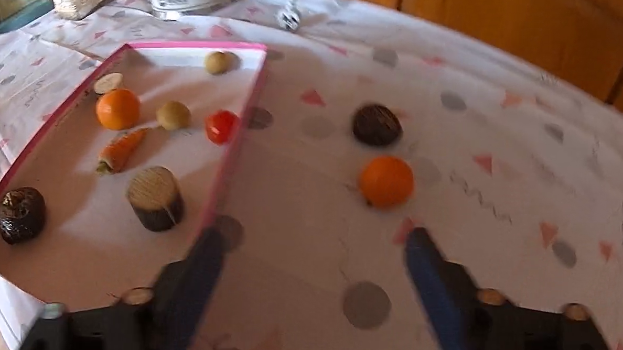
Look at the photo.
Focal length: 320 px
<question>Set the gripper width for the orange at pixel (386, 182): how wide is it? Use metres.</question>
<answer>0.039 m.</answer>
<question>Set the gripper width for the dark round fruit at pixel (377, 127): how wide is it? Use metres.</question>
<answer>0.043 m.</answer>
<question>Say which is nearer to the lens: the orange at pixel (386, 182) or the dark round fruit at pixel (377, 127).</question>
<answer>The orange.</answer>
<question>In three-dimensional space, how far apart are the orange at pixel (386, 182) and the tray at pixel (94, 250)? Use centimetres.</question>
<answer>20.8 cm.</answer>
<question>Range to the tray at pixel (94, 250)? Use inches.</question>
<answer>6.8 in.</answer>
